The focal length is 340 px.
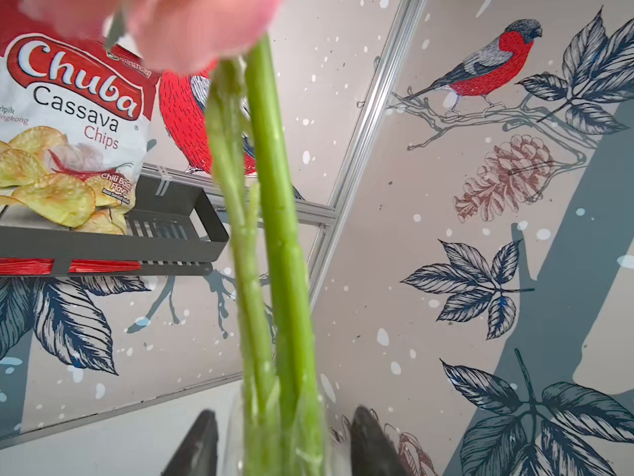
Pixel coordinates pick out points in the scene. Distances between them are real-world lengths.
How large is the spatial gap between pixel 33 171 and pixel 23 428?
0.443 metres

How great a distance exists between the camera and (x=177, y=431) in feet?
2.020

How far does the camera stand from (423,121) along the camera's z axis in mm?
746

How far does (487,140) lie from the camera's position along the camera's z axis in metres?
0.661

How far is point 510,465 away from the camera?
2.027ft

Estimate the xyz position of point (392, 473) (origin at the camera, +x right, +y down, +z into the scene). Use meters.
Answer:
(0.015, 0.045, 0.073)

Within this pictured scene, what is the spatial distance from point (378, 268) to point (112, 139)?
585mm

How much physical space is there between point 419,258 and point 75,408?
0.696 metres

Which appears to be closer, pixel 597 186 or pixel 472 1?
pixel 597 186

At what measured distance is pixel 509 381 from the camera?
622 mm

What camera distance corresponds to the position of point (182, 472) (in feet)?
0.228

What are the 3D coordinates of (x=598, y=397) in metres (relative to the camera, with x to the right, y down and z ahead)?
(0.406, 0.217, 0.552)

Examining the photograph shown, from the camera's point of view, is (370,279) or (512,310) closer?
(512,310)

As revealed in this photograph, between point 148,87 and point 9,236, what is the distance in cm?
23.8

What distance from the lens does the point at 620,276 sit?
0.542 meters

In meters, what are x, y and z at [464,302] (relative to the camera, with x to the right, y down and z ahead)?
(0.268, 0.111, 0.671)

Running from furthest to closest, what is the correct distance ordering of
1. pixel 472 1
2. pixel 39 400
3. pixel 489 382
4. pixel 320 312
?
pixel 320 312 > pixel 472 1 > pixel 489 382 > pixel 39 400

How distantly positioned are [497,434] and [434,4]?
31.27 inches

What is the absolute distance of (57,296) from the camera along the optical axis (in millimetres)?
488

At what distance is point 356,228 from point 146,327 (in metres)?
0.503

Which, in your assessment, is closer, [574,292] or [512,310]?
[574,292]

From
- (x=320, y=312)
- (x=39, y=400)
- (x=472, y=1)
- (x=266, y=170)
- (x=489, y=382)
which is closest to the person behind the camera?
(x=266, y=170)

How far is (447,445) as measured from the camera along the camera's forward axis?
0.682m
